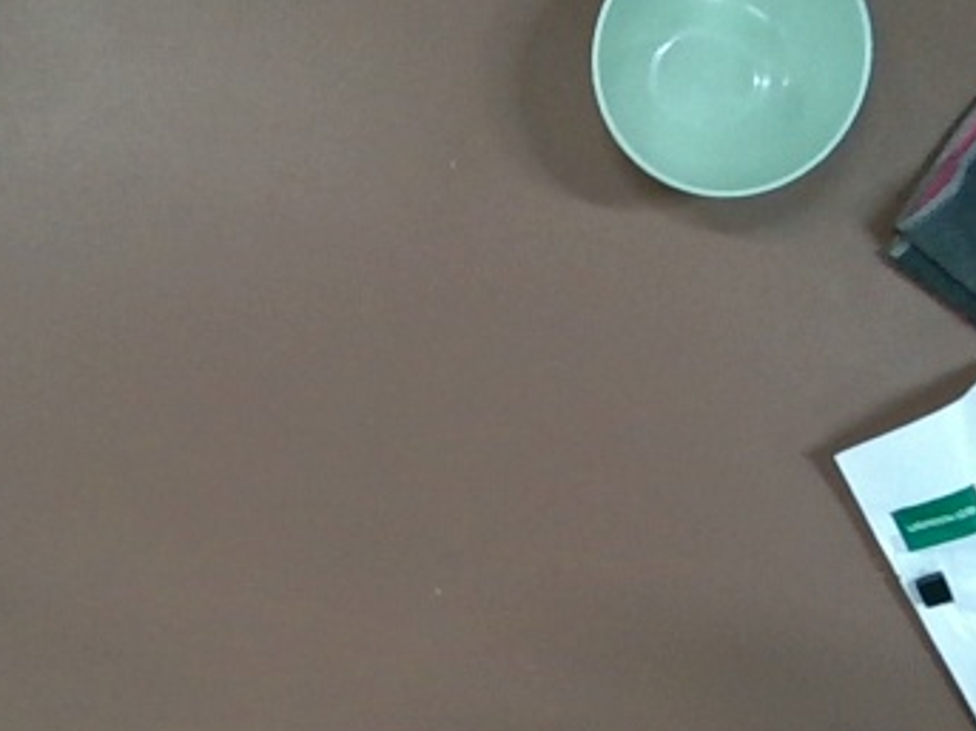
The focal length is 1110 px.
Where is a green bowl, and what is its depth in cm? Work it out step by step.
Pixel: (735, 24)
Edge pixels: (593, 54), (872, 54)
Apparent span = 872 - 593 = 279 px
Physical span ≈ 12.0 cm
Depth = focal length × physical span / apparent span = 1110 × 12.0 / 279 = 47.7 cm
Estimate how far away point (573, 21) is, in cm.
52.9
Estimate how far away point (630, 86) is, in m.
0.517
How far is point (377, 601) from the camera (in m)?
0.573
